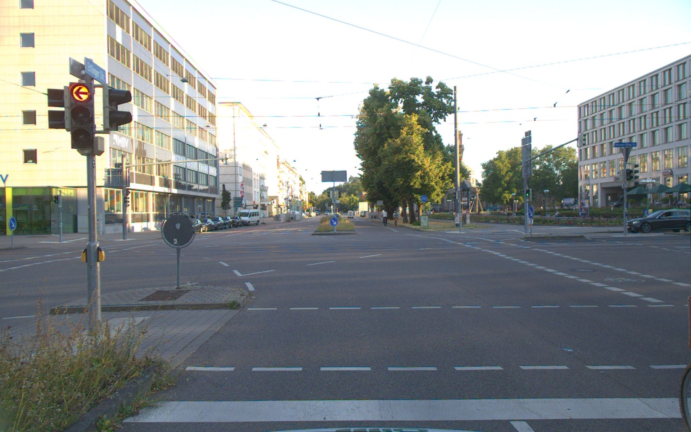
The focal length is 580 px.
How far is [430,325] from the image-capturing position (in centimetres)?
831

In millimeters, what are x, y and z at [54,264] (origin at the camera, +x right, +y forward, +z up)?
(-10118, 19803, -1674)

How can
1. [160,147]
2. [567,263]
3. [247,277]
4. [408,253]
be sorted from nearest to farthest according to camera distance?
[247,277] → [567,263] → [408,253] → [160,147]

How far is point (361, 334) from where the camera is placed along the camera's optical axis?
7687mm

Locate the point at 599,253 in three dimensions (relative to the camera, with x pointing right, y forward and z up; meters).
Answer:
(8.41, 19.67, -1.32)

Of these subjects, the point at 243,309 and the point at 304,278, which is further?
the point at 304,278

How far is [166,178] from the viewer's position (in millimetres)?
71045

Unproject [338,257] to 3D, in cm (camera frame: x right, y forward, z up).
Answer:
(-45, 1982, -145)

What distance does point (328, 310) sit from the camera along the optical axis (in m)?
9.53

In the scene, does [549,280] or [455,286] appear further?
[549,280]

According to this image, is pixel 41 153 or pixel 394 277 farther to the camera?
pixel 41 153

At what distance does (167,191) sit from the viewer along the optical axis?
70.2 meters

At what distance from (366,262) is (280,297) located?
7.09 m

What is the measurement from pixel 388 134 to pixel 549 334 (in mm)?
61847

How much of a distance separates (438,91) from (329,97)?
160 ft

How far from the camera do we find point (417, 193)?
58.5 meters

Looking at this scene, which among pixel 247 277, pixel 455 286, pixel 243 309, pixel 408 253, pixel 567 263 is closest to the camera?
pixel 243 309

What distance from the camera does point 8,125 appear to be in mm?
52202

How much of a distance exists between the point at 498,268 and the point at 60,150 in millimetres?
47778

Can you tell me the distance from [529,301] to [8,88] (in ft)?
181

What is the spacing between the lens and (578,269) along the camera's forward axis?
15.5 metres

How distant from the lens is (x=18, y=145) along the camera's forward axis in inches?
2059

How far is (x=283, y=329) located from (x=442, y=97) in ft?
206
